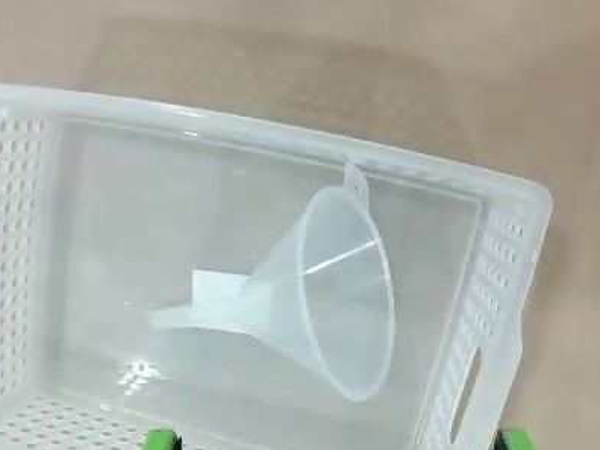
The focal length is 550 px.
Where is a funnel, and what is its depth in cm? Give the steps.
Location: (315, 300)
Endpoints: (263, 260), (360, 400)
Apparent span = sqrt((360 - 263)^2 + (400 - 260)^2) = 170 px
Physical span ≈ 10.0 cm
Distance from the camera = focal length * physical span / apparent span = 550 * 10.0 / 170 = 32.4 cm
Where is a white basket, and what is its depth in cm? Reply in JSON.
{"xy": [103, 196], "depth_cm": 31.3}
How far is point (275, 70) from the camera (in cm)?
28.2
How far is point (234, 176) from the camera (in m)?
0.300
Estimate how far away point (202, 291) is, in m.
0.320
